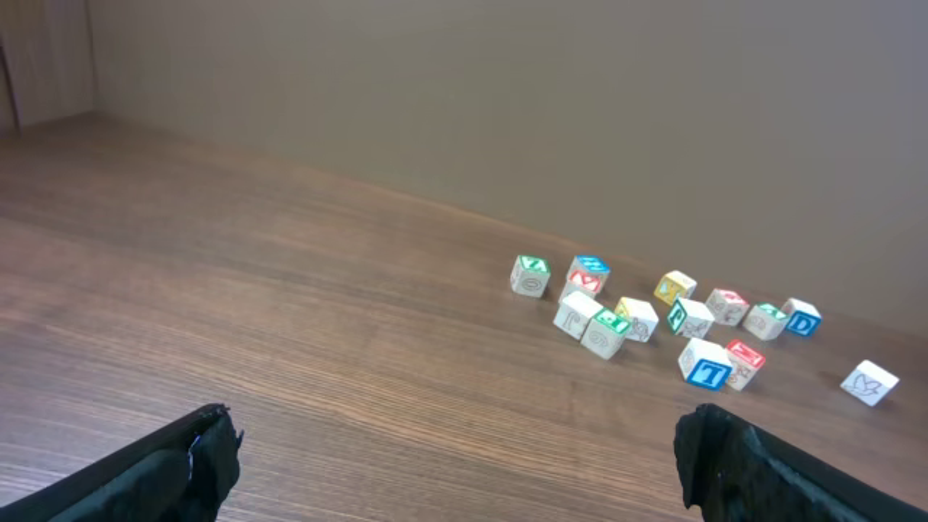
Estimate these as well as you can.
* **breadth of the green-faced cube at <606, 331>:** 32 millimetres
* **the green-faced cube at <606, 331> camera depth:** 410 millimetres
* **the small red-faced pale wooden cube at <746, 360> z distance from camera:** 416 millimetres
